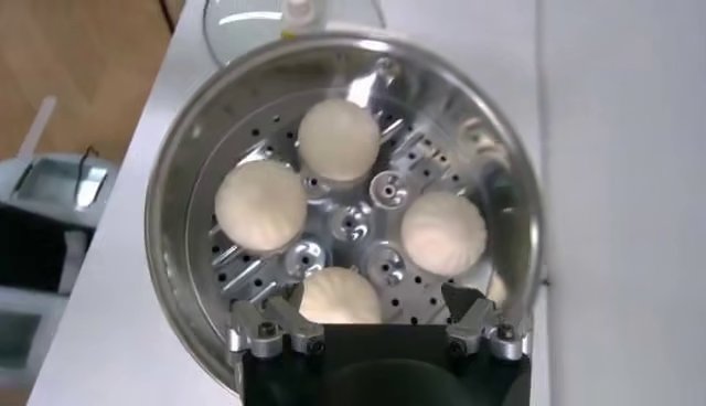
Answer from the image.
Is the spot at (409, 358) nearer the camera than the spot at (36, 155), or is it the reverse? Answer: That would be the spot at (409, 358).
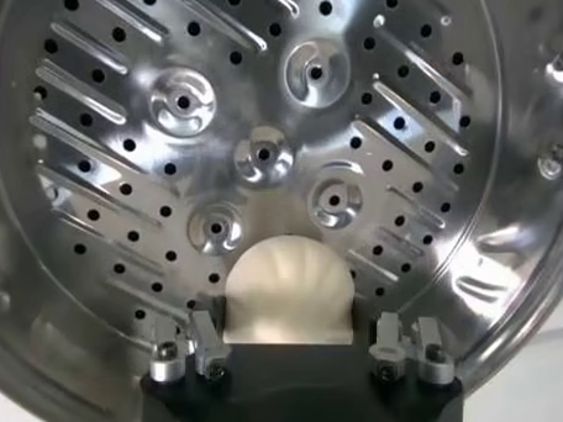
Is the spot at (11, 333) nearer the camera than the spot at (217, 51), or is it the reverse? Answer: That would be the spot at (11, 333).
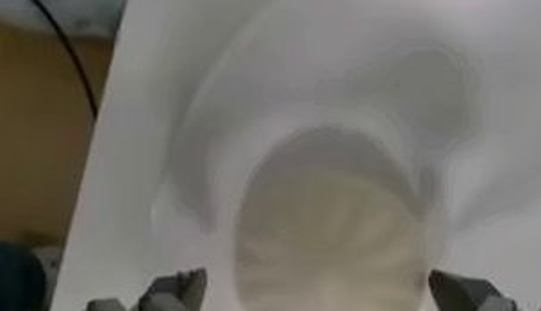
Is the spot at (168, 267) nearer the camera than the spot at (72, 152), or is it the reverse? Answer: That would be the spot at (168, 267).
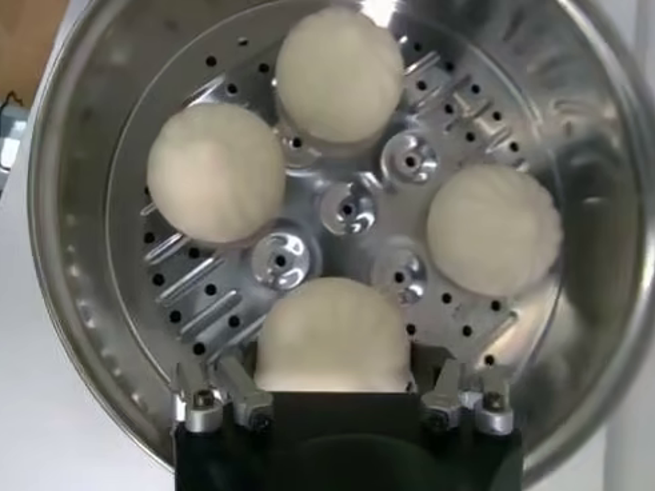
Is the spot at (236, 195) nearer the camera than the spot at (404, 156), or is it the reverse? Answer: That would be the spot at (236, 195).
